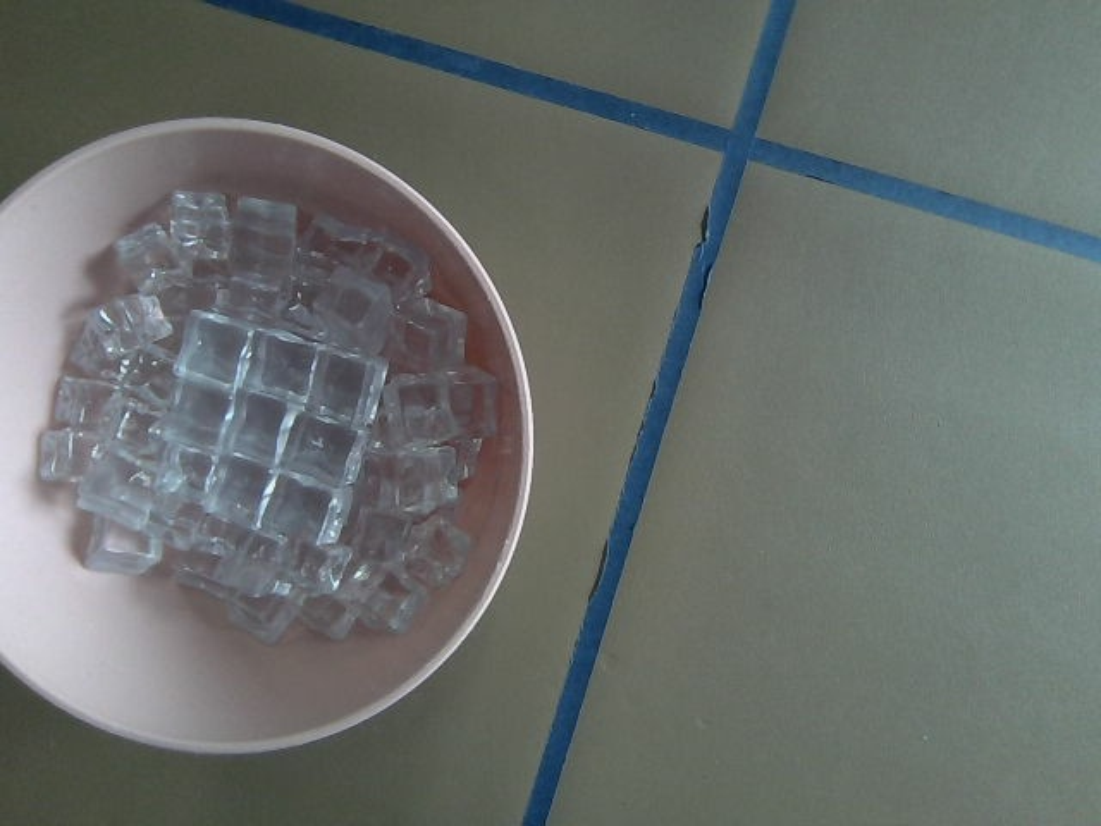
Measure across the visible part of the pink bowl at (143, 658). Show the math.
Physical size ≈ 20.0 cm
Edges: (266, 124), (266, 749)
Apparent size = 749 - 124 = 625 px
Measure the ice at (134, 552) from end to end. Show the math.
Physical size ≈ 2.6 cm
Edges: (90, 541), (159, 559)
Apparent size = sqrt((159 - 90)^2 + (559 - 541)^2) = 71 px
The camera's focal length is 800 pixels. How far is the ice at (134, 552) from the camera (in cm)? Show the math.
Depth = focal length * physical size / apparent size = 800 * 2.6 / 71 = 29.3 cm
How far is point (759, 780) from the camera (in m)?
0.345
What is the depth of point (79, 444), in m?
0.301
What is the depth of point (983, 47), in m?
0.333
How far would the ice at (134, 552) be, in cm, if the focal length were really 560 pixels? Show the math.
Depth = focal length * physical size / apparent size = 560 * 2.6 / 71 = 20.5 cm
